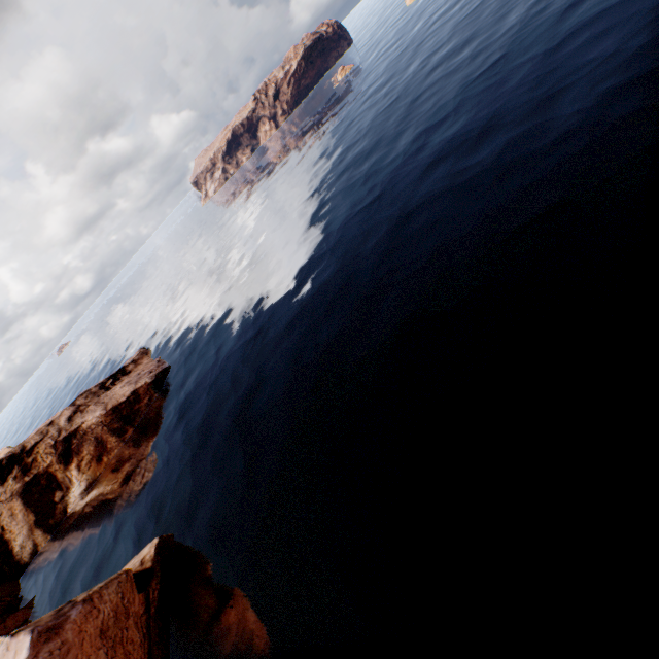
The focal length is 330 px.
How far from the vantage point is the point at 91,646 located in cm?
1524

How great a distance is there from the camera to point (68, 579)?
105ft

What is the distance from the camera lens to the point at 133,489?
3391 cm

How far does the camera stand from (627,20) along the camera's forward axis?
24.7 meters

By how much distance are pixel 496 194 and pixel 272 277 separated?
2763 cm

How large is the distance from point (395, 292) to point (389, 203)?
1338cm

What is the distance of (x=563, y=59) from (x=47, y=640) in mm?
50055

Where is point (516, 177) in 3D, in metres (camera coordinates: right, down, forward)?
(12.89, -10.47, 22.72)

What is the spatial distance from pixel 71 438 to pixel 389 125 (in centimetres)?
6071

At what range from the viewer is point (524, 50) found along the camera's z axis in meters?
32.8

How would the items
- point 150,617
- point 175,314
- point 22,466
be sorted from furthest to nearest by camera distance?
point 175,314 > point 22,466 > point 150,617

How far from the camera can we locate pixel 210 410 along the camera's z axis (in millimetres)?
32750

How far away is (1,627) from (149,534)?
20.8 metres

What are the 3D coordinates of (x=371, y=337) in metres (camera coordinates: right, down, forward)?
(2.92, 0.54, 23.11)

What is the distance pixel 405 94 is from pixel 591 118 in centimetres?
3761

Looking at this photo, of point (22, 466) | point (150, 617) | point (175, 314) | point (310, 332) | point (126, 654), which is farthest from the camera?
point (175, 314)

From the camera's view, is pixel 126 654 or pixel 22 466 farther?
pixel 22 466

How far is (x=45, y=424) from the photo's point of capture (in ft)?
149

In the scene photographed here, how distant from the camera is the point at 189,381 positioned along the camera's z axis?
40875 millimetres

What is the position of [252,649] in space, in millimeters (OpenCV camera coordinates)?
(-3660, 15252, 15719)

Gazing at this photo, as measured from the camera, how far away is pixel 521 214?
20375 millimetres

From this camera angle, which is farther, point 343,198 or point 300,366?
point 343,198
